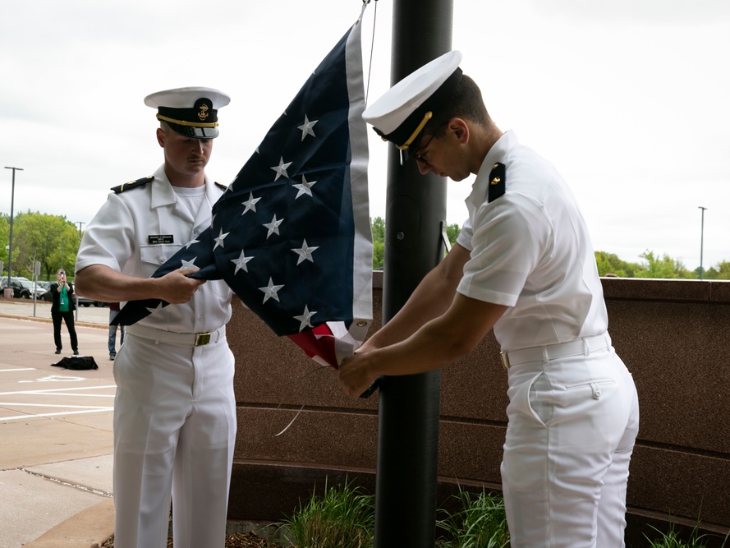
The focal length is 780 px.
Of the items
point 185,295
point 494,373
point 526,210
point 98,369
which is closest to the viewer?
point 526,210

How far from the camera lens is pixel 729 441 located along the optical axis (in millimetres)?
4005

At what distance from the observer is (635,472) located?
4.25 meters

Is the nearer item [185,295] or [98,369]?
[185,295]

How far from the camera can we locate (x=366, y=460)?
484 centimetres

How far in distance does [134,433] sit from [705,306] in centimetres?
292

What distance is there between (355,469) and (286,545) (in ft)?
2.03

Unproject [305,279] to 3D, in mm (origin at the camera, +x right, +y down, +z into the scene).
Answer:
(-225, 22, 2916)

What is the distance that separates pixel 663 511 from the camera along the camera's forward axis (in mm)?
4173

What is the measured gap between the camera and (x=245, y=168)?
10.1 ft

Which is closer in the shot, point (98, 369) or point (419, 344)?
point (419, 344)

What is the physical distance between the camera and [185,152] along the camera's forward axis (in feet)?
10.2

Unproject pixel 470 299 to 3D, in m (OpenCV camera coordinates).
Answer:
(0.30, 0.07, 2.23)

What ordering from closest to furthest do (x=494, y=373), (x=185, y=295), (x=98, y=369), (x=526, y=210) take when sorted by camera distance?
1. (x=526, y=210)
2. (x=185, y=295)
3. (x=494, y=373)
4. (x=98, y=369)

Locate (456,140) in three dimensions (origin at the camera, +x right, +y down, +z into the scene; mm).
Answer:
(283, -409, 2395)

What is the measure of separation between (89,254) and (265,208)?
680 mm

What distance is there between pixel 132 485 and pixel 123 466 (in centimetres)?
8

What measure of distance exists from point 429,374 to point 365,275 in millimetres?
523

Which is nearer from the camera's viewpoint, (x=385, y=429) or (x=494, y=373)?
(x=385, y=429)

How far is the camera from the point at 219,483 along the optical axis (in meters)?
3.11

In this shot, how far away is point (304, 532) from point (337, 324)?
154 centimetres

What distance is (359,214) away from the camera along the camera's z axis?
9.69ft

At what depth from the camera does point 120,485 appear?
2977 mm
